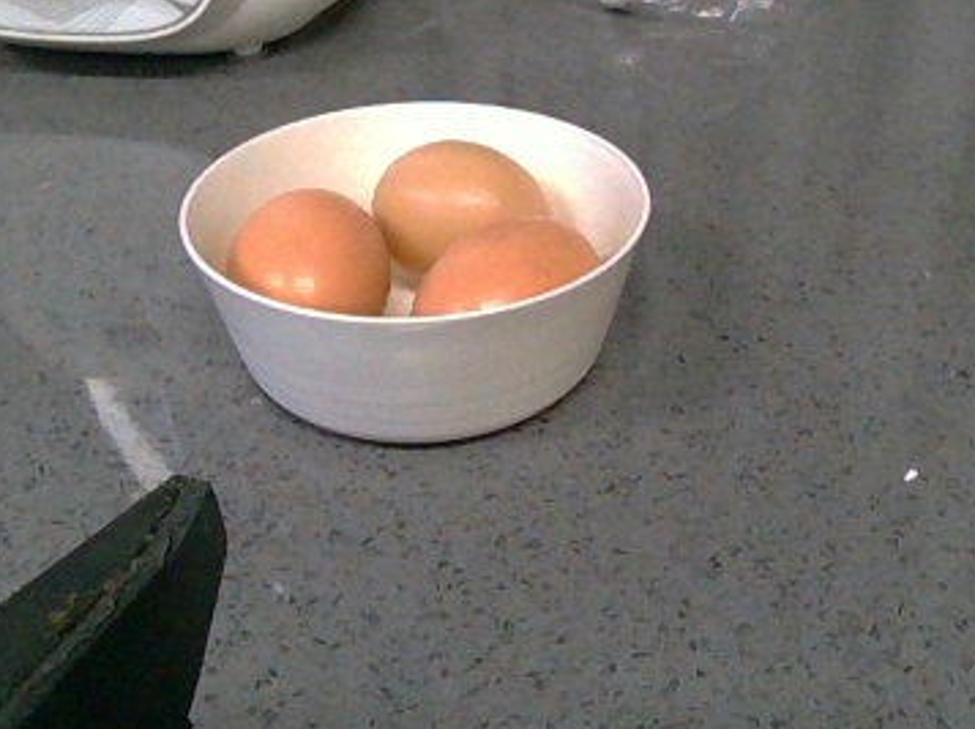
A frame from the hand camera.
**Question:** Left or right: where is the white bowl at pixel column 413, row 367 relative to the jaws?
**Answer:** left

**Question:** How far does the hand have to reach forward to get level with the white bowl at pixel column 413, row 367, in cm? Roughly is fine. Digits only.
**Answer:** 12

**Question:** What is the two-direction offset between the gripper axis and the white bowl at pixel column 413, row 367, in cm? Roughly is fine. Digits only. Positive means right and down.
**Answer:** -4, 7

